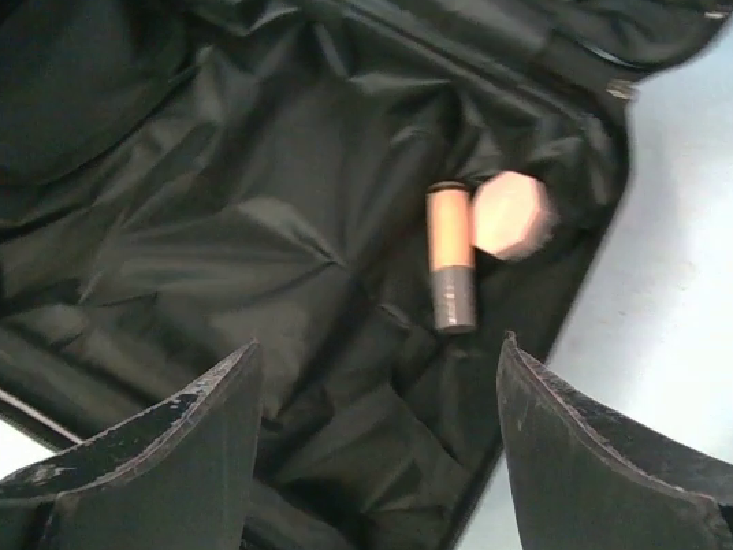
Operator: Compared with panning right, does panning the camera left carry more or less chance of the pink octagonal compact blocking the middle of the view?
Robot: Less
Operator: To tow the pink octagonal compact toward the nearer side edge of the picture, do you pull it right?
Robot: Yes
